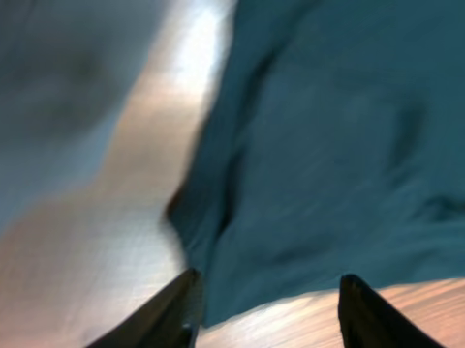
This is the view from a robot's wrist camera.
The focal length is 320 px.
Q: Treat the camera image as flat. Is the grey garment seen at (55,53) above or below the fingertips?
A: above
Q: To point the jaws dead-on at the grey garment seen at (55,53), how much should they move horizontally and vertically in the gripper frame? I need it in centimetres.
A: left by 9.8 and up by 5.9
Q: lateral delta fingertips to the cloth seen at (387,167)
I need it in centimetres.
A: right by 8.1
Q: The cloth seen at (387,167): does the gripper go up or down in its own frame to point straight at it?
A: down
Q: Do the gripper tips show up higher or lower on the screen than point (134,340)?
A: higher
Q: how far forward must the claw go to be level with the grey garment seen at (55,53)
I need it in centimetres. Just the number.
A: 8.0
